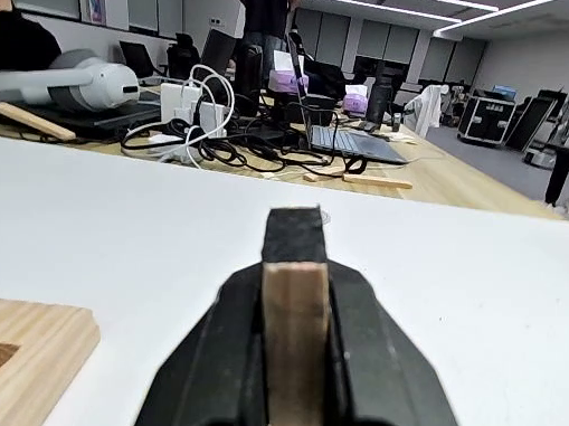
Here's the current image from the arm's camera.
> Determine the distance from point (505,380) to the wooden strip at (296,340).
223 mm
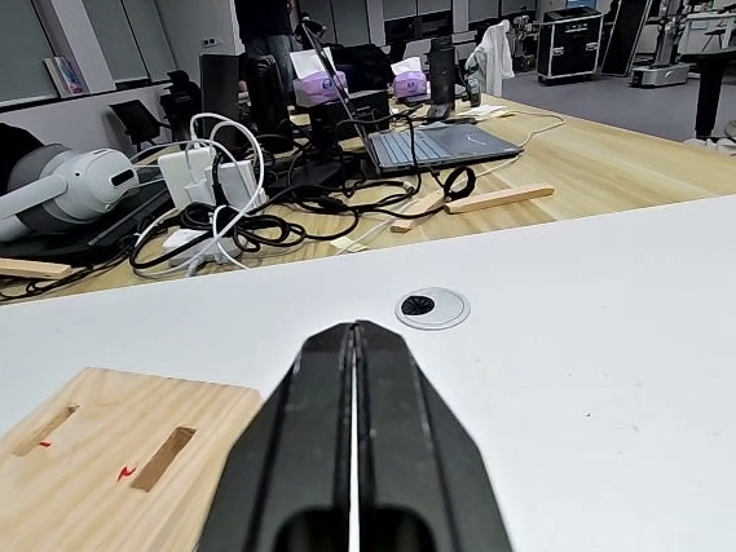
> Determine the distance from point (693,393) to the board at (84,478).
312 mm
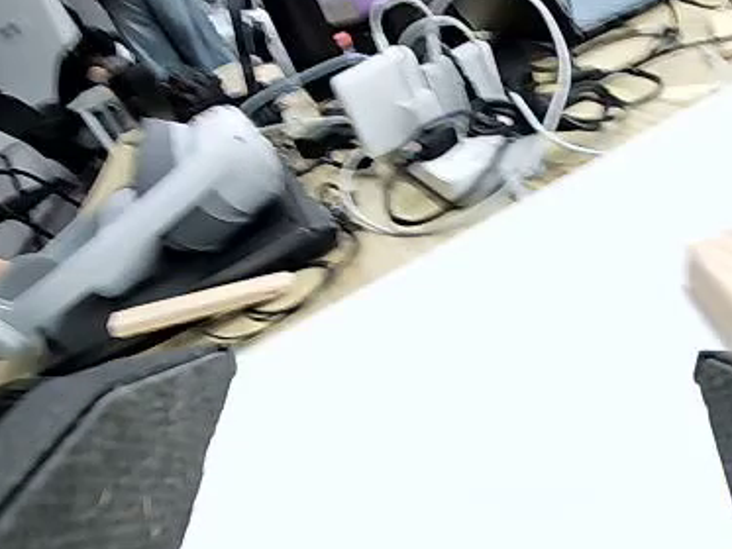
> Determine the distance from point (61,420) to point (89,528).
12 mm
